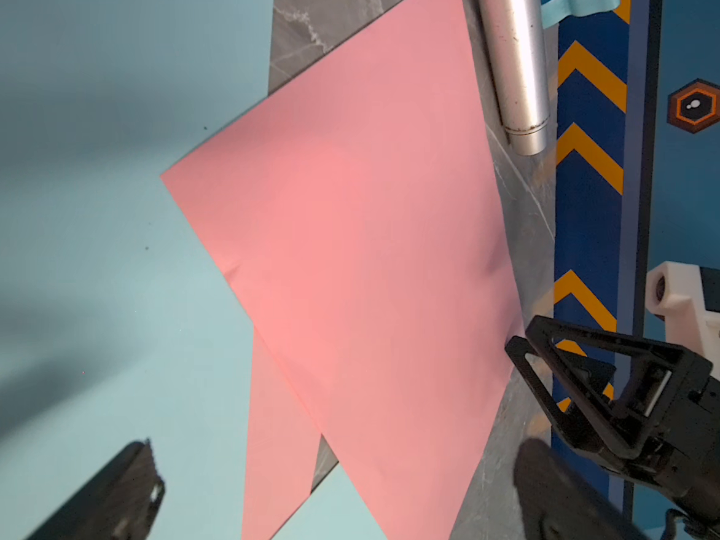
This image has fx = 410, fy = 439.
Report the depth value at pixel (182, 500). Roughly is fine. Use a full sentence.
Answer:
Looking through the camera, pixel (182, 500) is about 14 centimeters away.
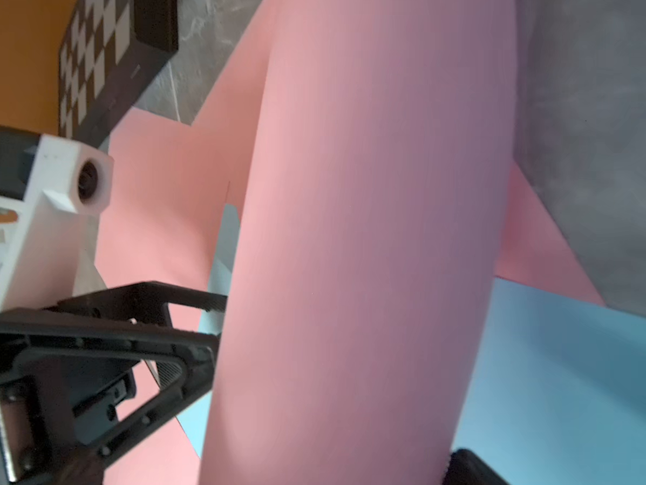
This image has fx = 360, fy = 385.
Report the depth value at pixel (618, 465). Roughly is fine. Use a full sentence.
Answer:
Looking through the camera, pixel (618, 465) is about 11 centimeters away.
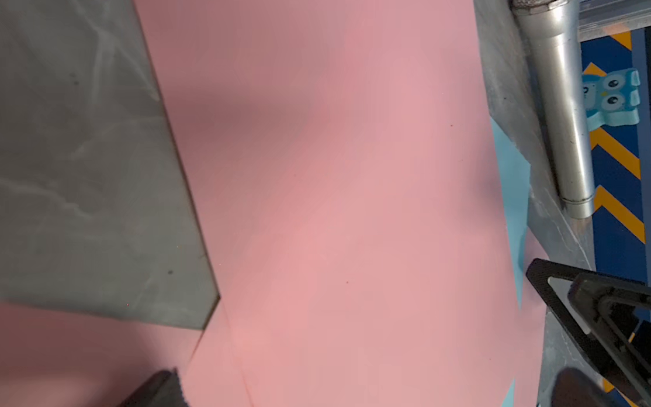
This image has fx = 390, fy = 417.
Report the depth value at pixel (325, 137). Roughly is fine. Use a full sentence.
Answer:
Looking through the camera, pixel (325, 137) is about 15 centimeters away.
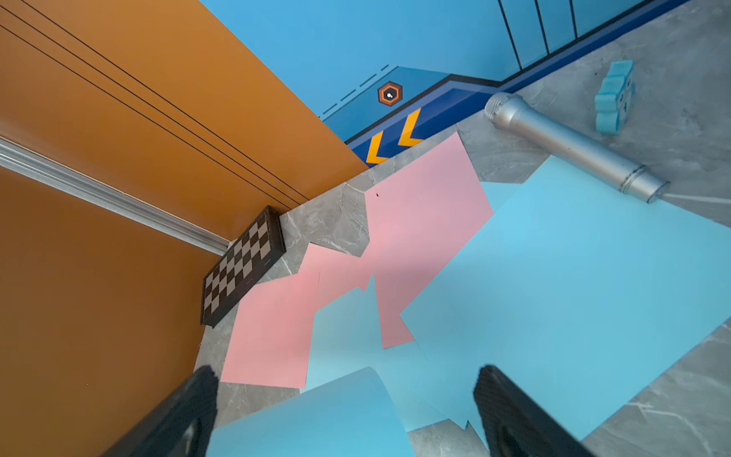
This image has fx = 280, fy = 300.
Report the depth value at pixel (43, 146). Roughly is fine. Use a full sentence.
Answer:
Looking through the camera, pixel (43, 146) is about 59 centimeters away.
